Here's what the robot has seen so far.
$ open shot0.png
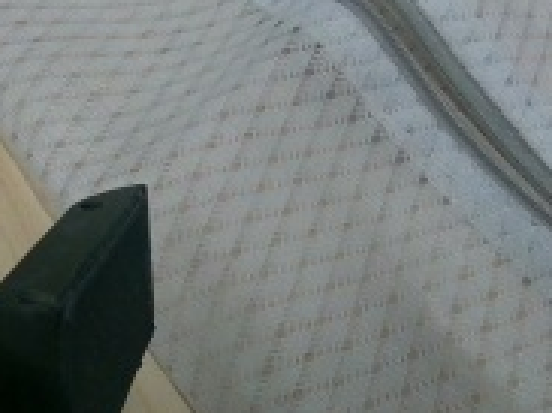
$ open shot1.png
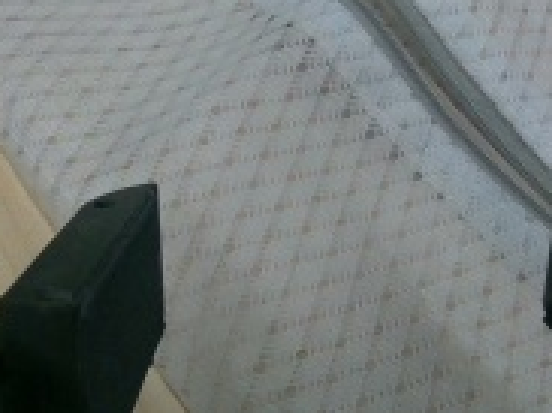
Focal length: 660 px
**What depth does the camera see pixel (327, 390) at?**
122mm

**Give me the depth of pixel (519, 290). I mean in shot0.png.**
131mm

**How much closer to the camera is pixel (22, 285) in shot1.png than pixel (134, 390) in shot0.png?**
52mm

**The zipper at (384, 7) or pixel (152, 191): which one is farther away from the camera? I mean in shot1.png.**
The zipper at (384, 7)

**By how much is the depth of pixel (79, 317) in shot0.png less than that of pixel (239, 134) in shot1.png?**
72mm

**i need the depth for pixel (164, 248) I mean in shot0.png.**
135mm

